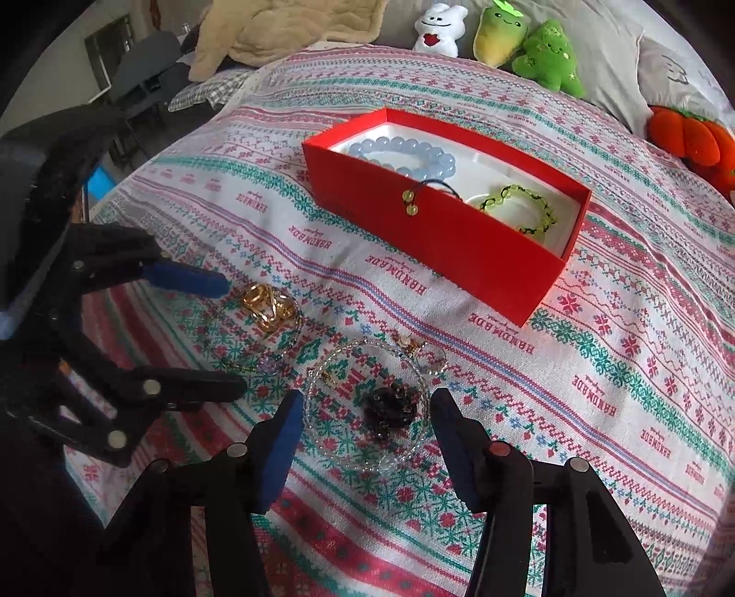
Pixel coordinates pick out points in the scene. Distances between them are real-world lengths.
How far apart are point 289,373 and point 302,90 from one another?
440 mm

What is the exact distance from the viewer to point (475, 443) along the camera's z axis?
0.078 meters

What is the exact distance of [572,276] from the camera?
16.2cm

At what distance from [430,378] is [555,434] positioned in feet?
0.252

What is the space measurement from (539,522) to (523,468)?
7.5cm

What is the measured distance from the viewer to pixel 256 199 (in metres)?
0.206

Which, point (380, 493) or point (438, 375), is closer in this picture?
point (380, 493)

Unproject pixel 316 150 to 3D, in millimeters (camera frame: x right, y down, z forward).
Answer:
(-35, -114, 160)

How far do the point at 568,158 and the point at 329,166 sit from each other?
284 mm

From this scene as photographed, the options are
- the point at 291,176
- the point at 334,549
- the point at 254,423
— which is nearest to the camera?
the point at 334,549

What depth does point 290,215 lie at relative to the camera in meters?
0.199

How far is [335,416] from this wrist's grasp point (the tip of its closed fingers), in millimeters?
19

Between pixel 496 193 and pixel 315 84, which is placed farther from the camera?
pixel 315 84

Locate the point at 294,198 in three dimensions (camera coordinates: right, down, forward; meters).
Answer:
(-0.059, -0.100, 0.205)

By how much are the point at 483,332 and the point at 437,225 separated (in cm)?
6.2

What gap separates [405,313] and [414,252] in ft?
0.133

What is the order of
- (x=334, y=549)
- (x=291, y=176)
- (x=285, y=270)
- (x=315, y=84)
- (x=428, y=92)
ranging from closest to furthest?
(x=334, y=549) < (x=285, y=270) < (x=291, y=176) < (x=428, y=92) < (x=315, y=84)

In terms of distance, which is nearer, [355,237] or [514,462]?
[514,462]

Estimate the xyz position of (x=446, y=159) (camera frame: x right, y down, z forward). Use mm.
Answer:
(53, -112, 165)

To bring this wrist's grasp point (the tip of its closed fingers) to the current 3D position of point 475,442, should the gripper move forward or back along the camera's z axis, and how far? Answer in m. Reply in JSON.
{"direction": "back", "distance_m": 0.051}

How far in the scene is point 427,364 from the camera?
0.145 metres

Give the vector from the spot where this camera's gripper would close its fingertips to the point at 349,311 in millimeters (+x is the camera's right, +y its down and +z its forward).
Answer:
(-12, -43, 25)

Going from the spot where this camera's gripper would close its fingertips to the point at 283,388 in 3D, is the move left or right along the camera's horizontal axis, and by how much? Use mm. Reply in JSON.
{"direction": "left", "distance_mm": 44}

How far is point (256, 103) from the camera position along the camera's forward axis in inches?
13.66

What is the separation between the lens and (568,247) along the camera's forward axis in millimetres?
101

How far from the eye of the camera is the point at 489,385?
0.437 feet

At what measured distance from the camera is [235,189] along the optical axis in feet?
0.701
